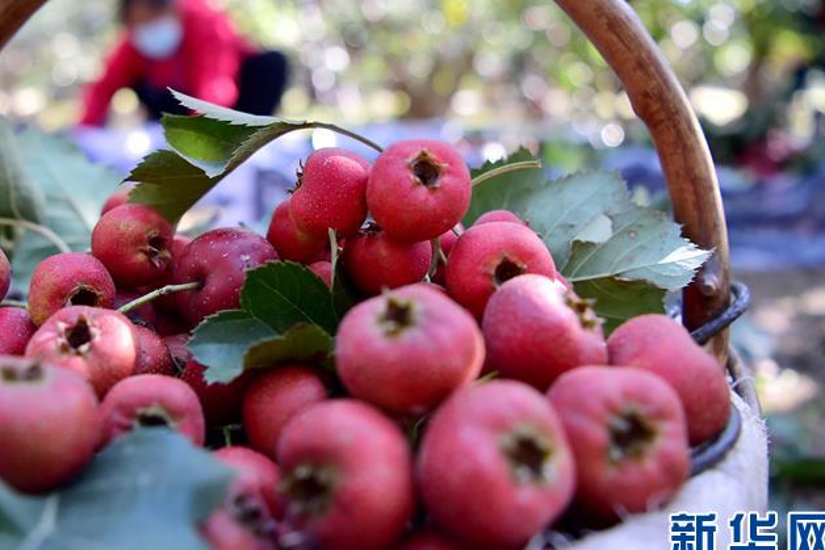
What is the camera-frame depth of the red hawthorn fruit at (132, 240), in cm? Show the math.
Opposite edges: (131, 203), (131, 288)
Actual size across the view ≈ 2.3 cm
Size in the image = 288 - 203 = 85 px
Focal length ≈ 920 px
Depth = focal length × actual size / size in the image = 920 × 2.3 / 85 = 24.9 cm
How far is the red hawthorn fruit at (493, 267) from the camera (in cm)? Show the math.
Opposite edges: (446, 289), (541, 239)
Actual size across the view ≈ 2.5 cm
Size in the image = √((541 - 446)² + (289 - 239)²) = 107 px
Depth = focal length × actual size / size in the image = 920 × 2.5 / 107 = 21.5 cm
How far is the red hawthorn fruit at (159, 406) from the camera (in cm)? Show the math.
Opposite edges: (100, 404), (204, 412)
Actual size across the view ≈ 2.1 cm
Size in the image = √((204 - 100)² + (412 - 404)²) = 104 px
Depth = focal length × actual size / size in the image = 920 × 2.1 / 104 = 18.6 cm
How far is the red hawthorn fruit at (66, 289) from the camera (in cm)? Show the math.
Opposite edges: (26, 304), (114, 282)
Actual size across the view ≈ 2.2 cm
Size in the image = √((114 - 26)² + (304 - 282)²) = 91 px
Depth = focal length × actual size / size in the image = 920 × 2.2 / 91 = 22.2 cm
